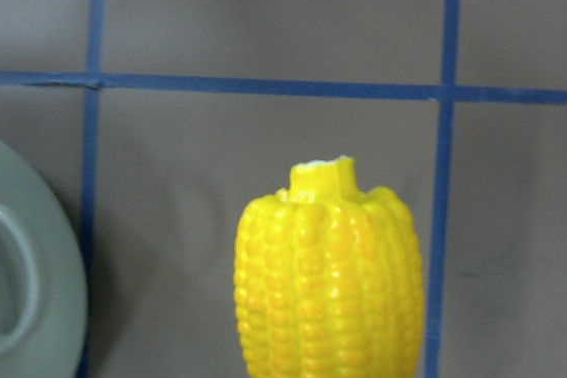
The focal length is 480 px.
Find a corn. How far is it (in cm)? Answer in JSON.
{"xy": [328, 293], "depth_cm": 10.8}
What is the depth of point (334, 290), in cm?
10.8
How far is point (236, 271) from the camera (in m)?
0.121
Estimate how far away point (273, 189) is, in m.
0.326
